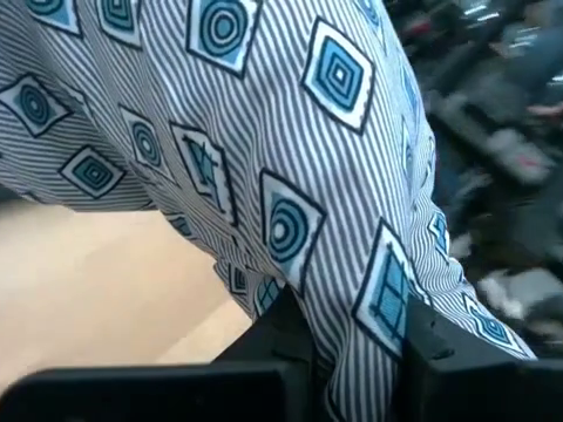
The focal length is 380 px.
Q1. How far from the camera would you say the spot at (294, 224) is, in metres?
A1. ~0.075 m.

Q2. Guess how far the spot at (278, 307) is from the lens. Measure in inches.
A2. ~3.1 in.

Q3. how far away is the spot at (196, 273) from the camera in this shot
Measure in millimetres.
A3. ~341 mm.

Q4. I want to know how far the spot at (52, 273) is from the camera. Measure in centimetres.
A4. ~27.5 cm.

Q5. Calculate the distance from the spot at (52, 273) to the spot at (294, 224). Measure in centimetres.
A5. ~26.2 cm.

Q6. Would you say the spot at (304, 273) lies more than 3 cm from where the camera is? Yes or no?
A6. Yes.

